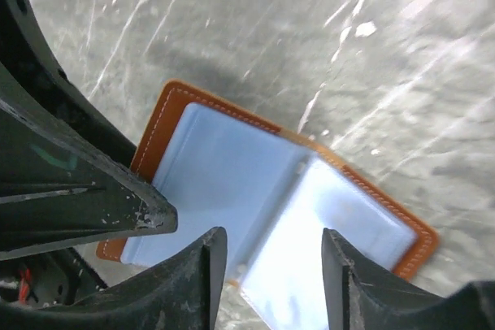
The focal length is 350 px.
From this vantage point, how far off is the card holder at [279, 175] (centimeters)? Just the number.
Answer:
18.2
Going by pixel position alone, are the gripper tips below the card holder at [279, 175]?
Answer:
yes
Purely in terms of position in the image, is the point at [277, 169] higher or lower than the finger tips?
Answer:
higher
